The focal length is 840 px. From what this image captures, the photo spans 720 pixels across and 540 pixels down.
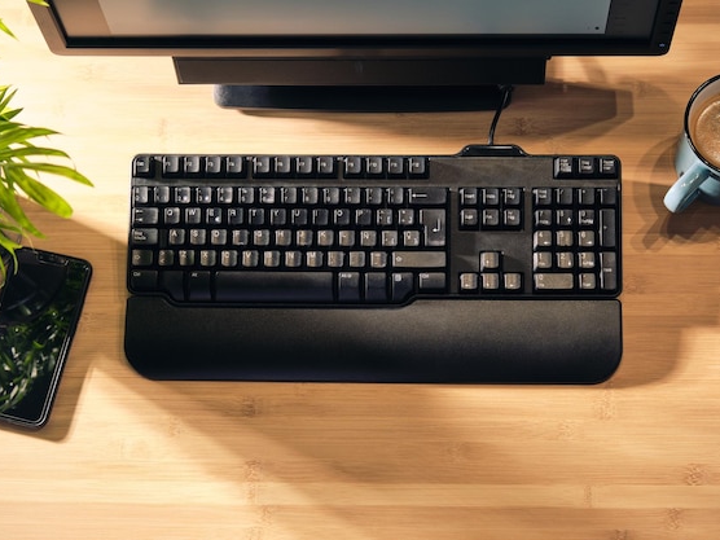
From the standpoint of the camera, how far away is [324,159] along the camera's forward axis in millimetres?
786

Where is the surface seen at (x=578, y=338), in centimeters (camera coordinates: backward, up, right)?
(-76, -6, 20)

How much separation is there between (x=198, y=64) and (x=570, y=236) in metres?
0.39

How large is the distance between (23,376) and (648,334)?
580 mm

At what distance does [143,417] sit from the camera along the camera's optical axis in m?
0.78

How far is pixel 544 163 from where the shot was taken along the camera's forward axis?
0.78 m

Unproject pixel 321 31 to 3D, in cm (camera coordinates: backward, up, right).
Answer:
(-76, 21, -3)

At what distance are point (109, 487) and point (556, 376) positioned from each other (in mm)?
419

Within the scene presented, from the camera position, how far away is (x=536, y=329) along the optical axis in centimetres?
76

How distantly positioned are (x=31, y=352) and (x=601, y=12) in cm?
60

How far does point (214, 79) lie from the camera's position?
81 cm

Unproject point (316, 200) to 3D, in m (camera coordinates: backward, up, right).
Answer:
(-0.78, 0.06, -0.04)

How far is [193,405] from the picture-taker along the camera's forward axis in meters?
0.78

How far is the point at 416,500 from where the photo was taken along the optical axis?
756mm

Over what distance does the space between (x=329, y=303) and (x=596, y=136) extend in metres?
0.31

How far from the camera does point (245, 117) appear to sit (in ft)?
2.76

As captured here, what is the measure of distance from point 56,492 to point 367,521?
0.28m

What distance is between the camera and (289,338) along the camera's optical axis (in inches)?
30.5
